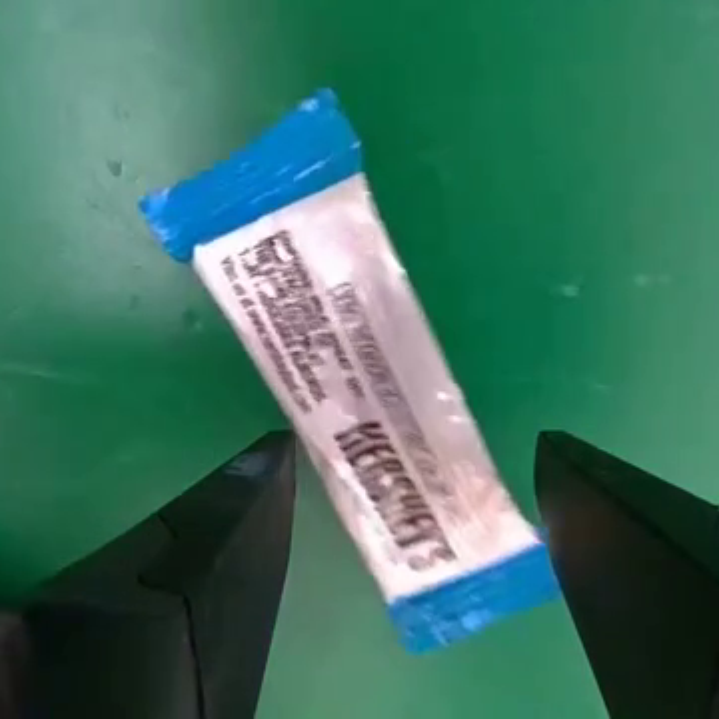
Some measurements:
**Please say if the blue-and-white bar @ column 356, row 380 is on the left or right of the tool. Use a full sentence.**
The blue-and-white bar @ column 356, row 380 lies to the gripper's left.

